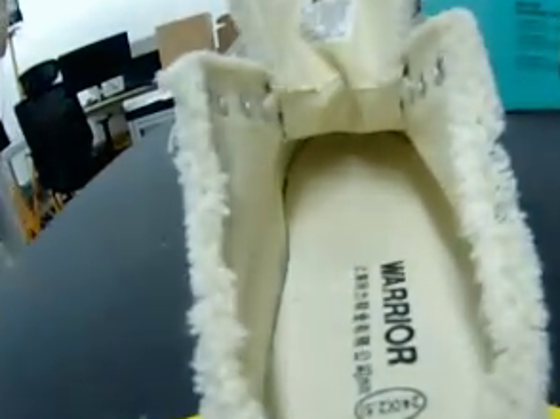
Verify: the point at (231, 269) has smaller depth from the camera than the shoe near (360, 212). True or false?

true

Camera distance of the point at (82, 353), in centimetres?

approx. 16.6 centimetres

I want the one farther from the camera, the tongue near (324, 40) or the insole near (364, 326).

the tongue

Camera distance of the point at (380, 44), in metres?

approx. 0.148 metres

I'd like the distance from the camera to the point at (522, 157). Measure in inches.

approx. 10.0 inches

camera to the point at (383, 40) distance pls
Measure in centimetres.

approx. 14.7 centimetres

